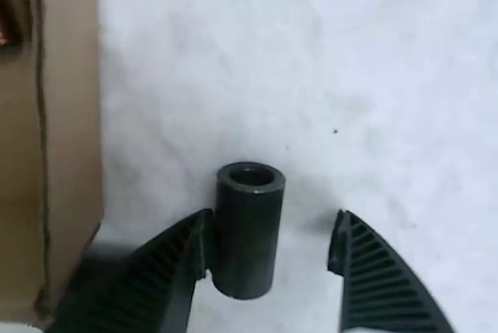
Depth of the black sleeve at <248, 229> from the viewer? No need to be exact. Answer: 0.11 m
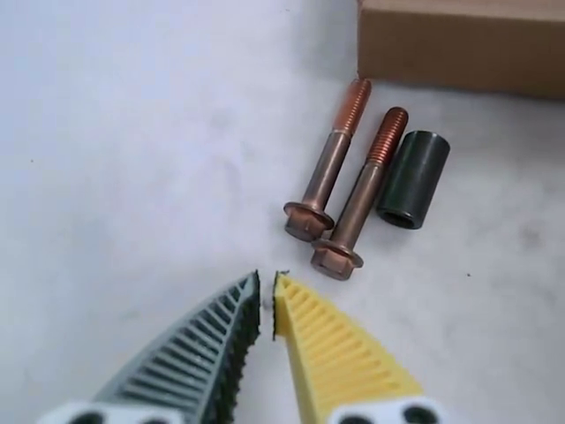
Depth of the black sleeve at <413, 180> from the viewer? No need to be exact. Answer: 0.14 m
